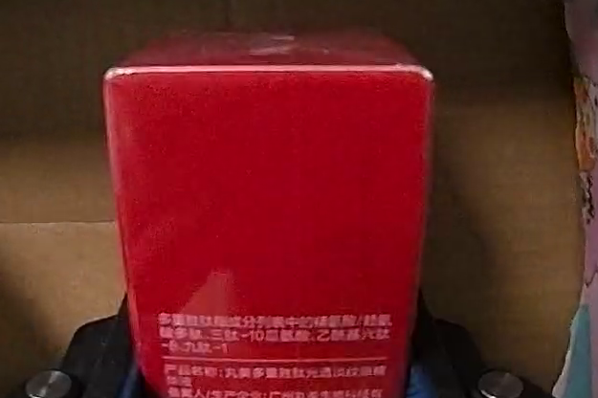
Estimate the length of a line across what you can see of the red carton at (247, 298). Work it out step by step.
Actual span ≈ 4.2 cm
Opposite edges: (129, 298), (414, 298)
Span in the image = 414 - 129 = 285 px
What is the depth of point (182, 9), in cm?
14.8
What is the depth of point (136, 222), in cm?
7.9
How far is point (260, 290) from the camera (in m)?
0.080
